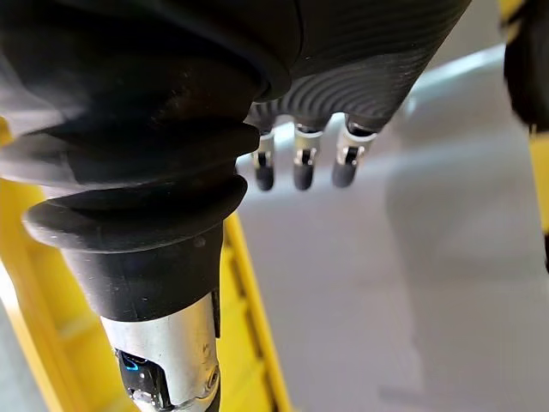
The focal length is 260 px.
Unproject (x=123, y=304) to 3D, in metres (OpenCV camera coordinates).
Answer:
(-0.040, 0.024, 0.072)

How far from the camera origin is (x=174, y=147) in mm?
52

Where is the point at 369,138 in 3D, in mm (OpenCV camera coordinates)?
(59, -46, 152)

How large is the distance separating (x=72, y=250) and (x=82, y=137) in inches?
1.19

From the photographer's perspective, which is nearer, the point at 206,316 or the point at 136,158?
the point at 136,158

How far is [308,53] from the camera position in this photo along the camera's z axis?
0.214 feet

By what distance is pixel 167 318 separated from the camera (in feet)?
0.25

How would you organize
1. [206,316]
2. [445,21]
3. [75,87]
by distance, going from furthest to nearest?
[206,316]
[445,21]
[75,87]

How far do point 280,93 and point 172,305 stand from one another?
0.219ft

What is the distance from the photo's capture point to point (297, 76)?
74mm

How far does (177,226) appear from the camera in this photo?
0.06 metres

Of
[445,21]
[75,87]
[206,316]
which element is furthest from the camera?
[206,316]

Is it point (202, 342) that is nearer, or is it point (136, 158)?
point (136, 158)

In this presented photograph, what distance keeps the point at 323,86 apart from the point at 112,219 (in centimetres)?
7.1

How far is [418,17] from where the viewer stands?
0.198 ft

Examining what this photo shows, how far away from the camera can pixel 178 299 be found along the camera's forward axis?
0.249ft

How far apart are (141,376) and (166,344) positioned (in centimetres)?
1.4

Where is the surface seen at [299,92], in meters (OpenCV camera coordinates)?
(0.010, -0.041, 0.085)

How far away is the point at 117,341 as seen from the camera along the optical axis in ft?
0.26

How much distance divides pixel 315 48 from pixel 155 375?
10.6 centimetres

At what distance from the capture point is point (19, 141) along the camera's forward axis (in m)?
0.05

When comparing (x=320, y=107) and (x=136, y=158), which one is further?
(x=320, y=107)

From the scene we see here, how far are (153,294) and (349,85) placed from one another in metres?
0.09
